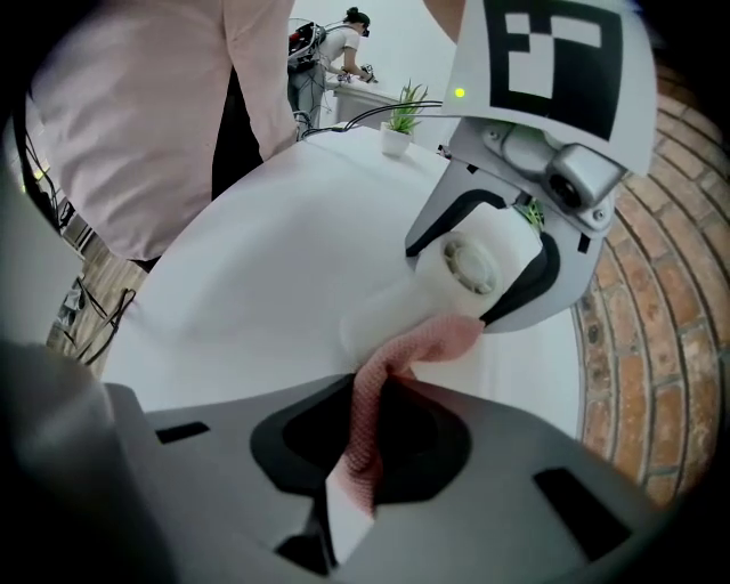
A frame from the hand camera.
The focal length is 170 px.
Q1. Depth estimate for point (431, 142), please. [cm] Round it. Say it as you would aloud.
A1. one hundred fifty-seven centimetres

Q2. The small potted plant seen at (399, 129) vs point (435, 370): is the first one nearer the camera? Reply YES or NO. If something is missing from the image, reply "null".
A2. NO

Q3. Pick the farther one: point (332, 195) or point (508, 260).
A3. point (508, 260)

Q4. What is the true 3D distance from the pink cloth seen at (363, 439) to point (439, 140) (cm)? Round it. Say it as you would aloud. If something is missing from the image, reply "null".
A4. two hundred forty-three centimetres

